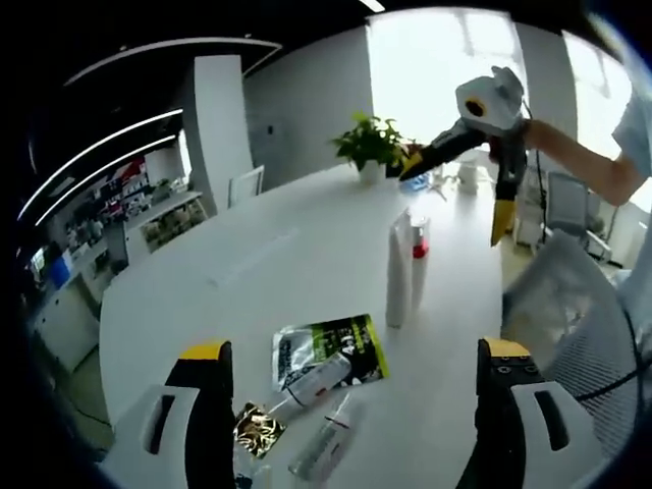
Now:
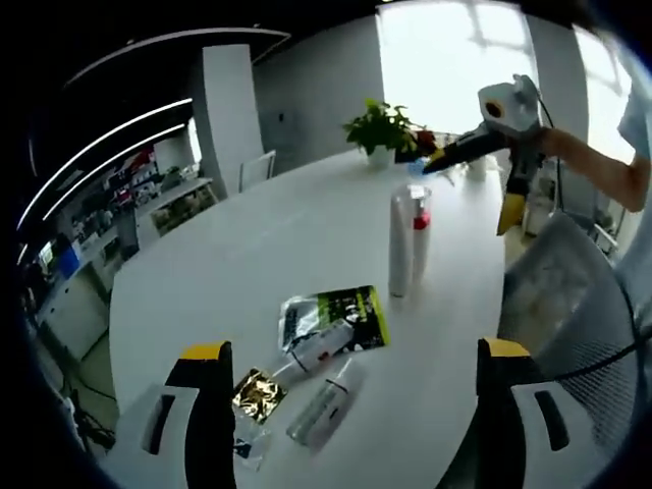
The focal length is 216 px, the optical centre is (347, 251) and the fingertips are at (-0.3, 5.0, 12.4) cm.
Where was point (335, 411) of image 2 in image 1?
[336, 447]
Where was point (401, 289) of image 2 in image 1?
[399, 320]
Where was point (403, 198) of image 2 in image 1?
[403, 225]
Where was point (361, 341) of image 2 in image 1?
[359, 375]
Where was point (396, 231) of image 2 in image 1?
[395, 260]
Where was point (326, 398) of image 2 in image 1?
[326, 436]
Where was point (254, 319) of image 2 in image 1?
[246, 350]
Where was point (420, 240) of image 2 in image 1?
[418, 269]
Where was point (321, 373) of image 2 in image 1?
[319, 408]
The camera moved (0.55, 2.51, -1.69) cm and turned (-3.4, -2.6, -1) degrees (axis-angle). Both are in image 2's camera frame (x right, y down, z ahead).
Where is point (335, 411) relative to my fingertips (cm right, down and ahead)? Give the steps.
In image 1: (336, 447)
Lens distortion: too large to triangulate
Depth by eye: about 18.9 cm
Right of the camera: about -1.3 cm
Down from the camera: about 17.5 cm
Offset = (right, down, depth) - fingertips = (-1.3, 17.5, 18.9) - (-0.3, 5.0, 12.4) = (-1.0, 12.5, 6.5) cm
Is that point where the fingertips would close? no
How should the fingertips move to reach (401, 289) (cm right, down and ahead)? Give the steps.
In image 1: (399, 320)
Lens distortion: too large to triangulate
Depth by eye: about 28.9 cm
Right of the camera: about 7.5 cm
Down from the camera: about 5.3 cm
Offset = (right, down, depth) - fingertips = (7.5, 5.3, 28.9) - (-0.3, 5.0, 12.4) = (7.8, 0.3, 16.5) cm
Is that point where the fingertips would close? no
